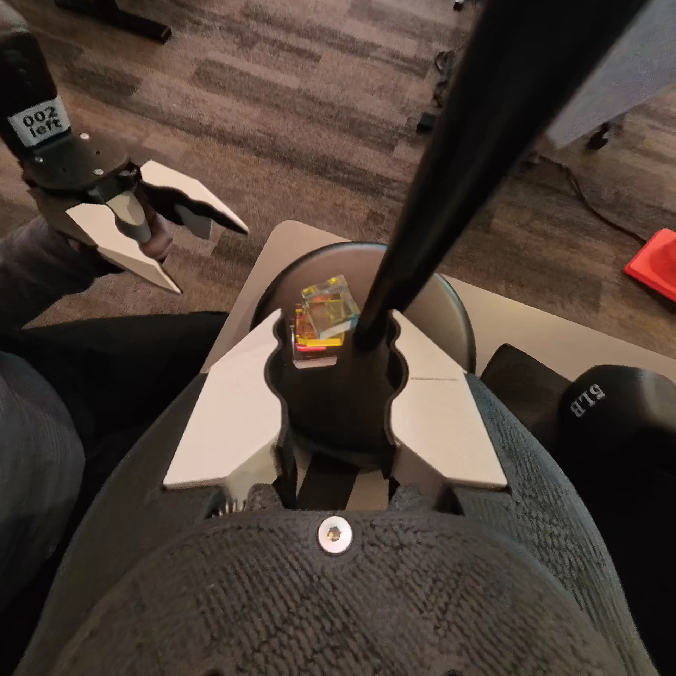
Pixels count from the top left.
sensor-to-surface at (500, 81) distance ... 6.2 cm.
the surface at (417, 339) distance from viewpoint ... 11.0 cm.
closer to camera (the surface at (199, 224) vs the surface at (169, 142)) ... The surface at (199, 224).
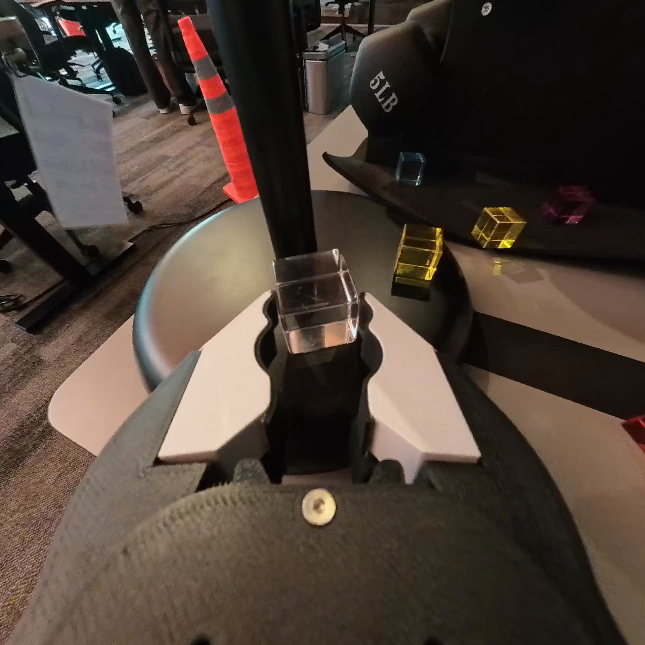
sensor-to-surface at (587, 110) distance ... 23.0 cm.
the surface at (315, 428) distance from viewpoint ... 13.5 cm.
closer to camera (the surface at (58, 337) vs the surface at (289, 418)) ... The surface at (289, 418).
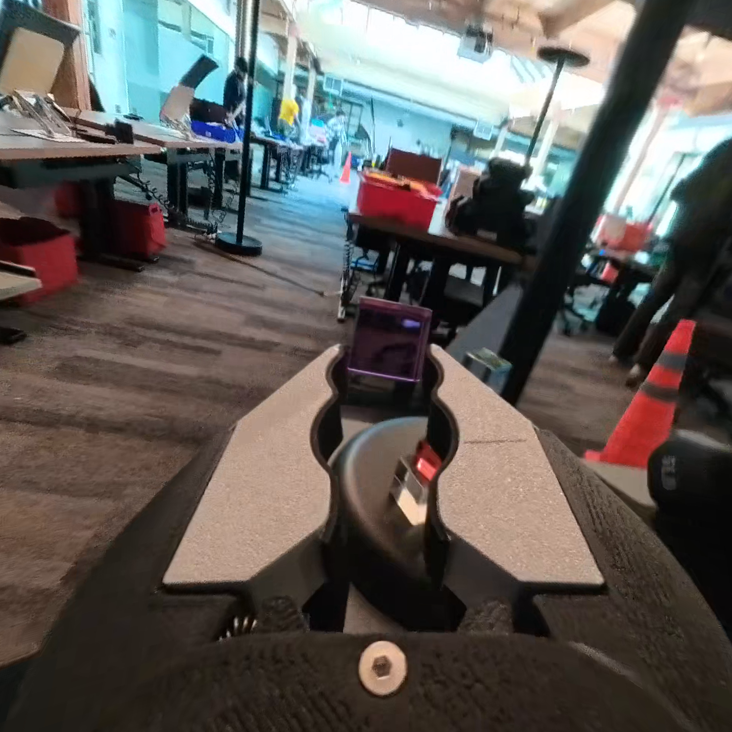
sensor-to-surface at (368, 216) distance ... 139.5 cm.
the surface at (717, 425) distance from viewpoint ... 243.9 cm.
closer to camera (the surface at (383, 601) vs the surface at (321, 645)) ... The surface at (321, 645).
